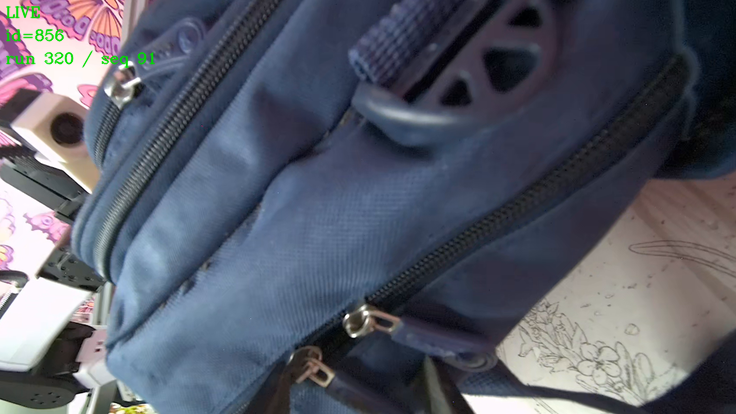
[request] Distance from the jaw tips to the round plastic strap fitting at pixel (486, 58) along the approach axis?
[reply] 0.9 cm
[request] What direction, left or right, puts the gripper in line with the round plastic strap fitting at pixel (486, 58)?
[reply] right
